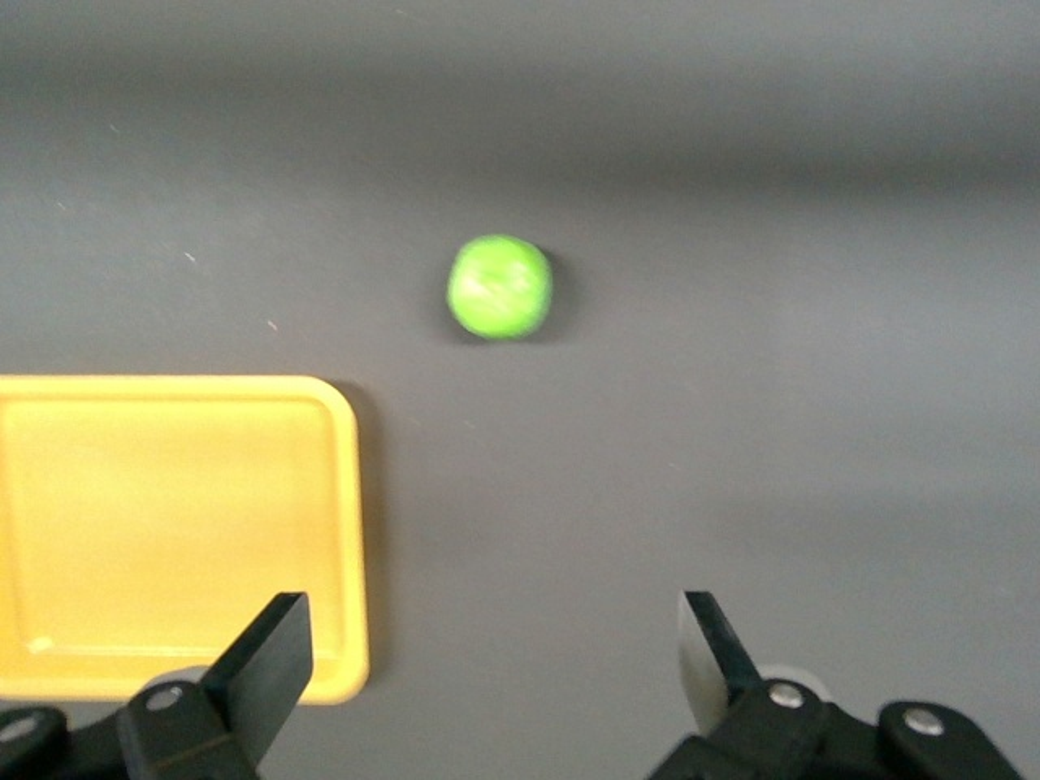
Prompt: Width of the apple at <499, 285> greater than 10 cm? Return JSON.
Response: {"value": false}

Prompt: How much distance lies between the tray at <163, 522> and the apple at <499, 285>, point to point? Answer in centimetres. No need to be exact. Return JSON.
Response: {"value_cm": 35}

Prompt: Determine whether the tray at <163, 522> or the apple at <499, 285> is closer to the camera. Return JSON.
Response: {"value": "apple"}

